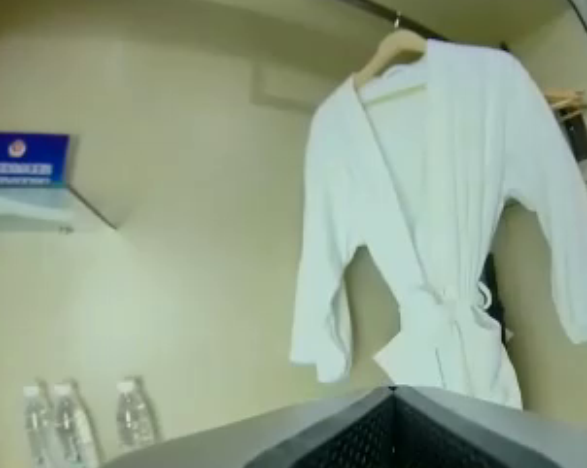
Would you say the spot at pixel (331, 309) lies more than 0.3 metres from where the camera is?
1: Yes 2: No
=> 1
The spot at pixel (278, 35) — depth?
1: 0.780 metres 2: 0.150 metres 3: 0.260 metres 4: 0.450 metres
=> 1
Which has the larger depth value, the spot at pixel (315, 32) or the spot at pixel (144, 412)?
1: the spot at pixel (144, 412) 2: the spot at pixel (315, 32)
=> 2
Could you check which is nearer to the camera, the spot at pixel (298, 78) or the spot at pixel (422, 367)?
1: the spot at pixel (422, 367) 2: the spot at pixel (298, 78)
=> 1
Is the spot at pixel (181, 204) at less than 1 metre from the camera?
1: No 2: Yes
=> 2
